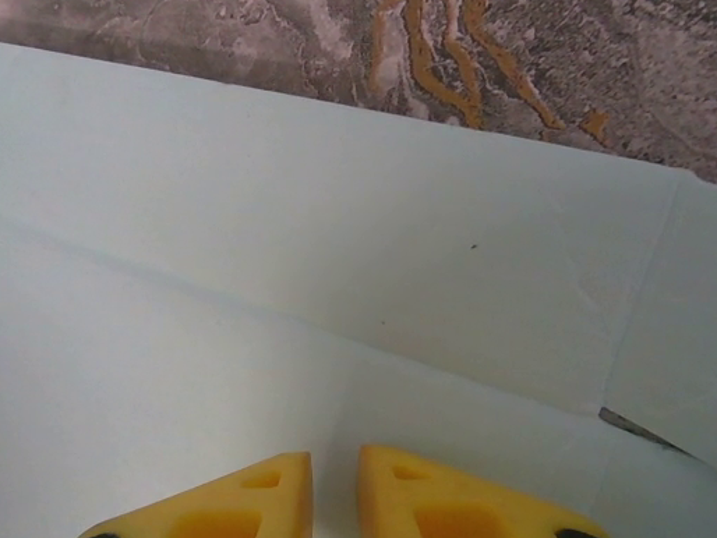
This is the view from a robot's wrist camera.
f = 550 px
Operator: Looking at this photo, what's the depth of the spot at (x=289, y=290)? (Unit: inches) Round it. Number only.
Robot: 4
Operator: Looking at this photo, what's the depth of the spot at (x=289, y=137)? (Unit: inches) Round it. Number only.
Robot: 4
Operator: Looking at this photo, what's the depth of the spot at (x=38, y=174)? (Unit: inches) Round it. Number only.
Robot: 5
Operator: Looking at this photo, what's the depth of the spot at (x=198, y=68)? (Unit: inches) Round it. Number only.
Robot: 4
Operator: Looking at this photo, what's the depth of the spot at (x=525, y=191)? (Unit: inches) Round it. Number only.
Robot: 3
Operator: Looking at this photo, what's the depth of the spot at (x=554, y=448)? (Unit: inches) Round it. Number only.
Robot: 3
